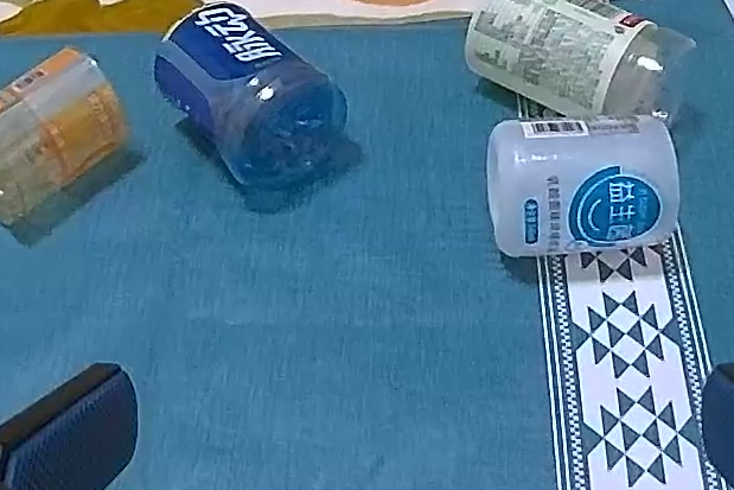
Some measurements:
Operator: Could you estimate how far the blue round logo @ (612,208) is from the camera (inches)? No need to be exact.
Robot: About 14 in.
Operator: Could you tell me whether the blue round logo @ (612,208) would fit into a gap 2 in wide? Answer yes or no.
Robot: Yes.
